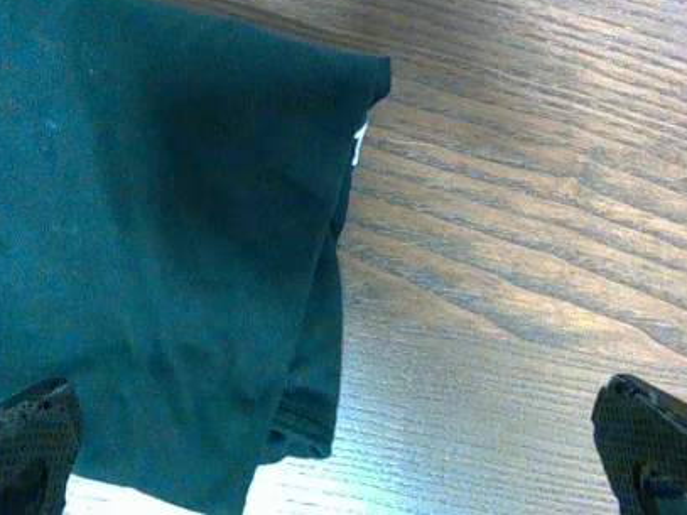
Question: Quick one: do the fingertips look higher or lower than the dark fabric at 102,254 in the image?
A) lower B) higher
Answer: A

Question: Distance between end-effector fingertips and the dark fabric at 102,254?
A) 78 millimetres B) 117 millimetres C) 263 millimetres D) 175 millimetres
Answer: B

